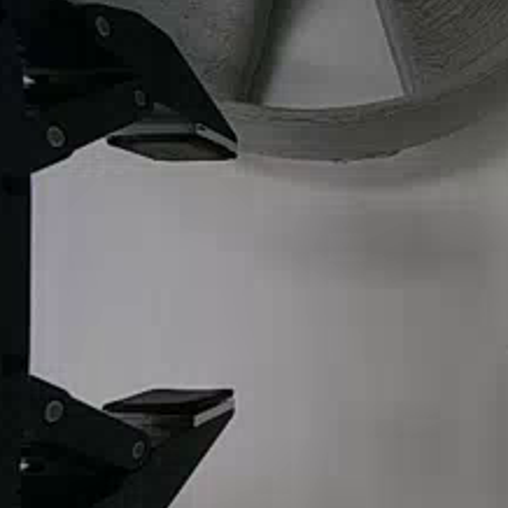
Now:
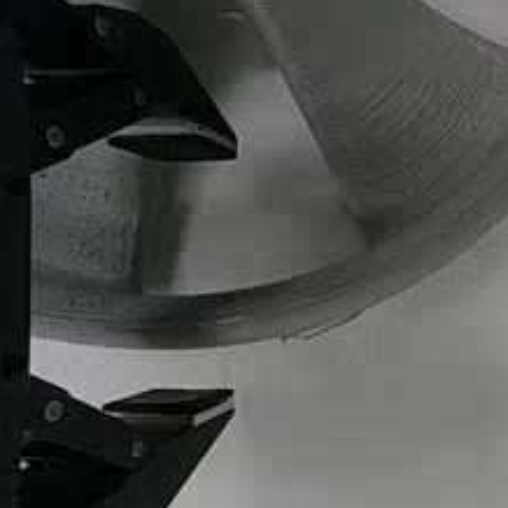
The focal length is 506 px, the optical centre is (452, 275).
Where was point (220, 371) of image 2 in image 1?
[286, 190]
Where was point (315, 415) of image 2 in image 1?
[351, 235]
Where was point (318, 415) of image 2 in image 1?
[352, 235]
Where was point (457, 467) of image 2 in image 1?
[451, 293]
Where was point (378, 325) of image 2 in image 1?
[408, 176]
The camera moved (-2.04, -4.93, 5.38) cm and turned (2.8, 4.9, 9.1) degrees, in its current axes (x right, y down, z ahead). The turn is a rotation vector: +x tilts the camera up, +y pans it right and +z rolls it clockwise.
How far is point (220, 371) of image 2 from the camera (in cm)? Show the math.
Same point in image 1: (286, 190)
Lens distortion: small
Corrected for the turn = (286, 190) rotated by (-2.8, -4.9, -9.1) degrees = (228, 244)
Shift in y = 244 - 371 = -127 px
Pixels from centre = 244 - 275 = -31 px
Depth = (focal length * move down - pixels from centre * move ahead) / shift = (506 * (-4.93) - (-31) * 5.38) / (-127) = (-2494.58 - (-166.78)) / (-127) = -2327.8 / (-127) = 18.3 cm
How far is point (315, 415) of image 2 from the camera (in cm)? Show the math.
Same point in image 1: (351, 235)
Lens distortion: small
Corrected for the turn = (351, 235) rotated by (-2.8, -4.9, -9.1) degrees = (302, 279)
Shift in y = 279 - 415 = -136 px
Pixels from centre = 279 - 275 = 4 px
Depth = (focal length * move down - pixels from centre * move ahead) / shift = (506 * (-4.93) - 4 * 5.38) / (-136) = (-2494.58 - 21.52) / (-136) = -2516.1 / (-136) = 18.5 cm
